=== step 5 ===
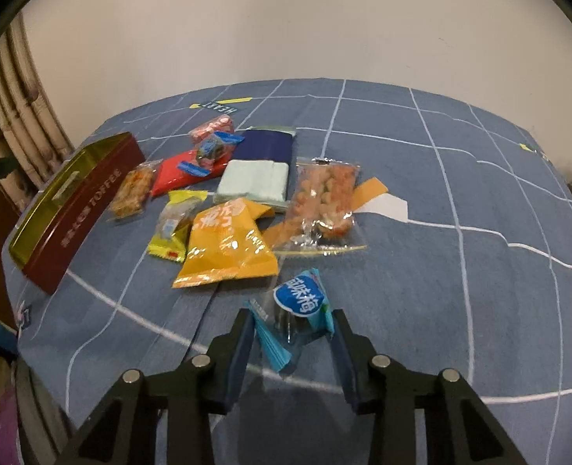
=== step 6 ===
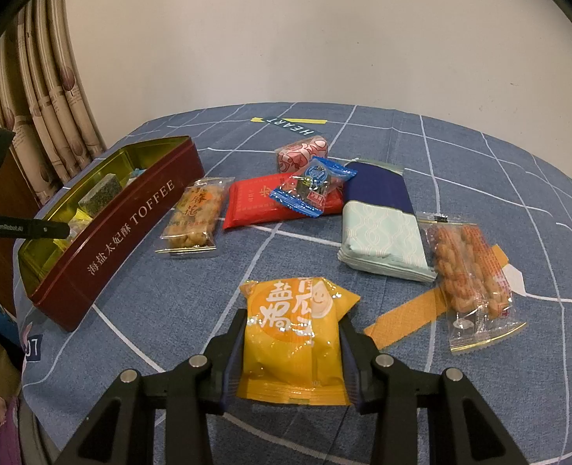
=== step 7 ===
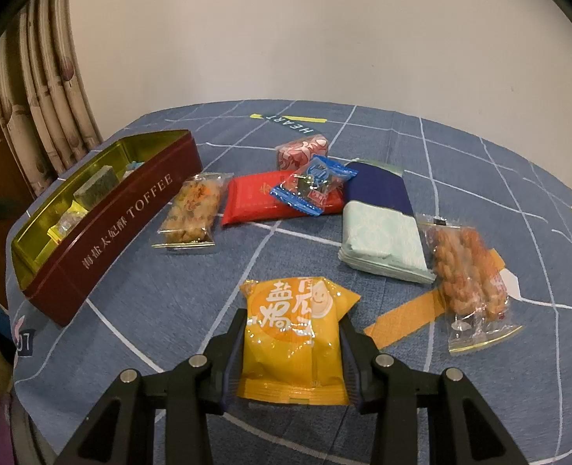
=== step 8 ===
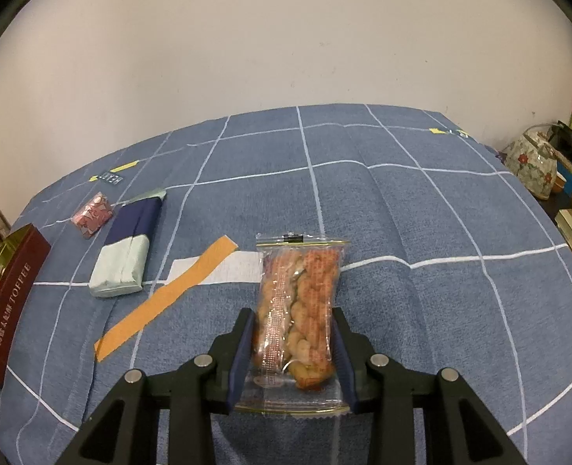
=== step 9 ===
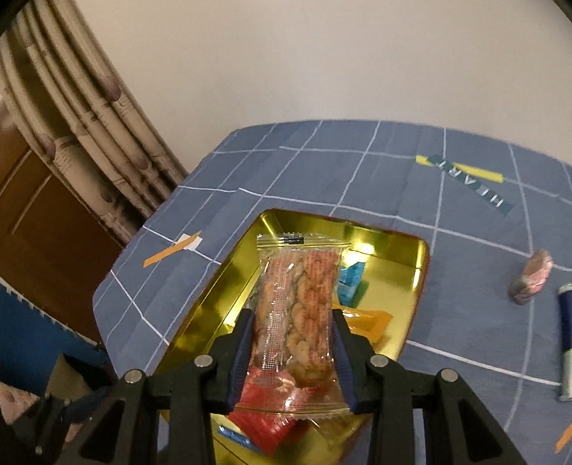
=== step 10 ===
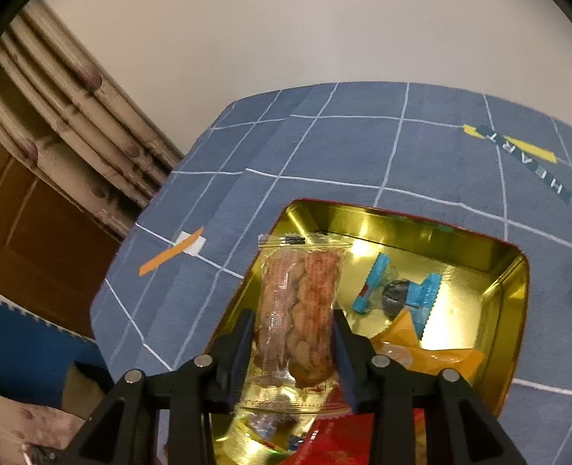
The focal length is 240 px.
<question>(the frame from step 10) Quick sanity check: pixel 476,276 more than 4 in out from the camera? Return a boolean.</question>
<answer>true</answer>
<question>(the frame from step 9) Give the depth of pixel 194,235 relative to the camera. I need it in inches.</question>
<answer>14.5 in</answer>
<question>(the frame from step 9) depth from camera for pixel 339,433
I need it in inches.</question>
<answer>4.9 in</answer>
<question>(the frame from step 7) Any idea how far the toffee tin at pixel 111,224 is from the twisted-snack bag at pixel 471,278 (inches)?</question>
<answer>10.5 in</answer>
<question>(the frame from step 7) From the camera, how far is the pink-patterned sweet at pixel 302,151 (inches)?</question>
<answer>8.2 in</answer>
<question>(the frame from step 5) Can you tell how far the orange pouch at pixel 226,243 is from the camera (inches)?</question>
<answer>5.5 in</answer>
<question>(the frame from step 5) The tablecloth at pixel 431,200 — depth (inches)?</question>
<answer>6.8 in</answer>
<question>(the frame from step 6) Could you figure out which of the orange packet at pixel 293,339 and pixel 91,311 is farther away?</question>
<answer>pixel 91,311</answer>
